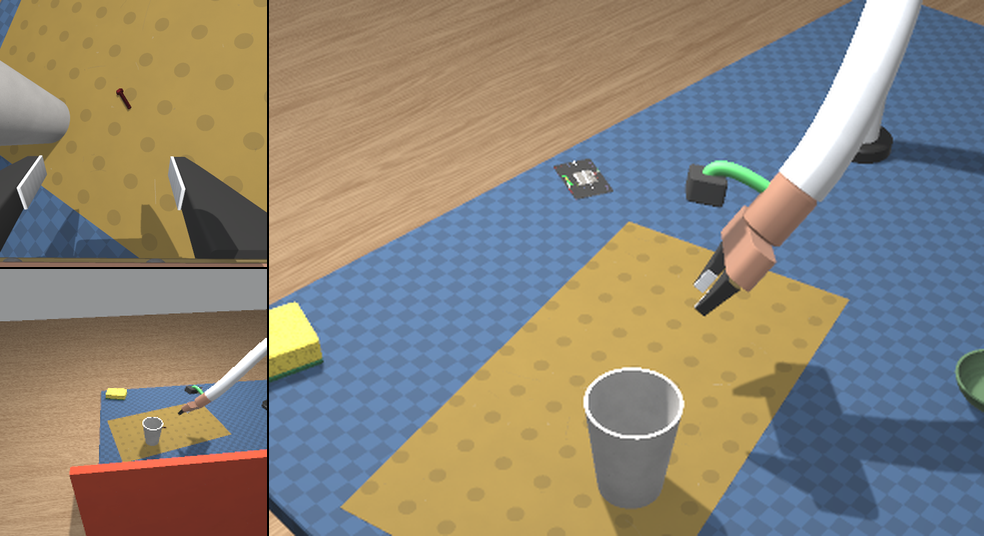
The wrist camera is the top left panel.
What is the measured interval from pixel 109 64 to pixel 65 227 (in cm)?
20.5

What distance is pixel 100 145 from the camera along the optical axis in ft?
0.73

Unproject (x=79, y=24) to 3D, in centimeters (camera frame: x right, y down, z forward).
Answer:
(-7.4, -15.0, 25.8)

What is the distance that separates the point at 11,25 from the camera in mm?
304

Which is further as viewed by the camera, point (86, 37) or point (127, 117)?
point (86, 37)

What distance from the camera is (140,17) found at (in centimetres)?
23.0

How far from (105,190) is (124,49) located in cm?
16.9

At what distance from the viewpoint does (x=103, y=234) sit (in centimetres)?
20.8

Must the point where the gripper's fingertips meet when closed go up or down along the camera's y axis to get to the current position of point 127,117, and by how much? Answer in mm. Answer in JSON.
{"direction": "up", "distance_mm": 35}

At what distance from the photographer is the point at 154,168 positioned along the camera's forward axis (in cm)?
20.0

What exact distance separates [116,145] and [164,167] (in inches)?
2.37

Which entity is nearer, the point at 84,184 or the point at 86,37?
the point at 84,184

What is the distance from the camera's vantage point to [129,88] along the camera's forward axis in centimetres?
22.1

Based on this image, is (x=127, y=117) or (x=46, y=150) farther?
(x=46, y=150)

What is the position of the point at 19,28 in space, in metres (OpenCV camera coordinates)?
(-0.182, -0.169, 0.297)

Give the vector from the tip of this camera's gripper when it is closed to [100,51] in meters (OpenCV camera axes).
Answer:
(-0.030, -0.121, 0.146)

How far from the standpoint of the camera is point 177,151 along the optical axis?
19.5 cm

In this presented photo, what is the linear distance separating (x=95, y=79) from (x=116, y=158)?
103 millimetres

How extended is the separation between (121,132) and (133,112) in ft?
0.09

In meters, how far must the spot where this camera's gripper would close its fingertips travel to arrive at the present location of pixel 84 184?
0.14

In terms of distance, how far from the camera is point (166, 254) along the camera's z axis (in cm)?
18.5

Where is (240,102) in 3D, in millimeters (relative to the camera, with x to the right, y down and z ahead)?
(101, -29, 183)

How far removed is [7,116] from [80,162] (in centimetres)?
9.9

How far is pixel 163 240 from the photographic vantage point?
0.616 ft
